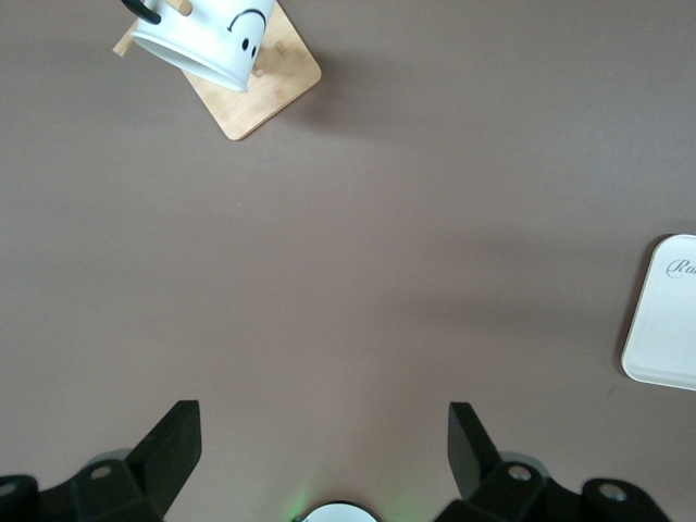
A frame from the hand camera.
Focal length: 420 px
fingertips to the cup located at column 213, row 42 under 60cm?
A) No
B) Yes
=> B
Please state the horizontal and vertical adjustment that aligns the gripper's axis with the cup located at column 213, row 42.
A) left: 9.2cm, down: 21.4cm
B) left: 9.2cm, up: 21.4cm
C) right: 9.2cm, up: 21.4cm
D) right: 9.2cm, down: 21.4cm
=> B
